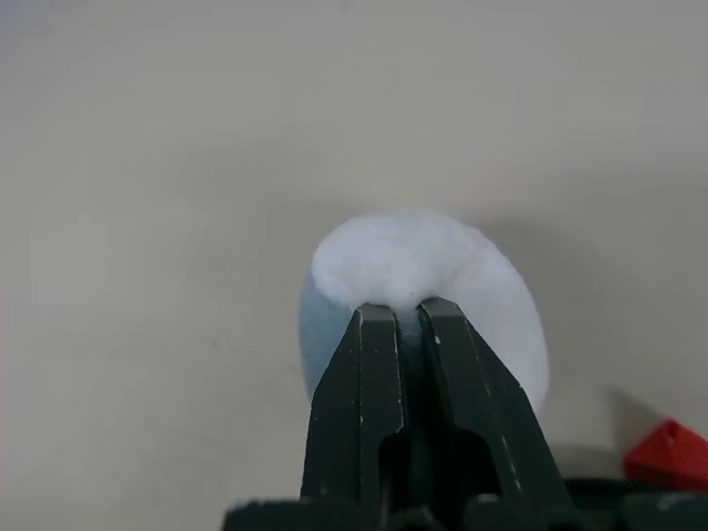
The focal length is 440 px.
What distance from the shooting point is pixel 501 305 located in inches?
4.49

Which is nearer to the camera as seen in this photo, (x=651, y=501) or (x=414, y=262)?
(x=651, y=501)

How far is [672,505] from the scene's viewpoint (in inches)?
1.94

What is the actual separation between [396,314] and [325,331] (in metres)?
0.022

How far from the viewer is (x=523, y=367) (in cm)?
11.5

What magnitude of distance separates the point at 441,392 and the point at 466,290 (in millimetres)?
46

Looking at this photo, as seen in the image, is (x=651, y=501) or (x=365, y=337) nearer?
(x=651, y=501)

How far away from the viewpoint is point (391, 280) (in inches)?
3.81

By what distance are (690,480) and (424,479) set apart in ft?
0.405

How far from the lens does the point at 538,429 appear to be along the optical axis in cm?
6.1

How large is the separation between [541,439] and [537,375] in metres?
0.065

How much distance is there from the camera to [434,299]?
96 millimetres

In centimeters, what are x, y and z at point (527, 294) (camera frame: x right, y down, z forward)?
(5.0, 0.9, 12.5)

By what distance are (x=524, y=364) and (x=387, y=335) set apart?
0.058m

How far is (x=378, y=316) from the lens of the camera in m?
0.085

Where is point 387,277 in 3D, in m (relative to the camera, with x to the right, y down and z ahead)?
(0.008, 0.003, 0.097)

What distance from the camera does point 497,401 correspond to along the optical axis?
64mm

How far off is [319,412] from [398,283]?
4.0 centimetres

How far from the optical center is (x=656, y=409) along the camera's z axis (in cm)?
15.1

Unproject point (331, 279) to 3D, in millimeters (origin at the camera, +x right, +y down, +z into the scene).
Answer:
(-5, 4, 102)
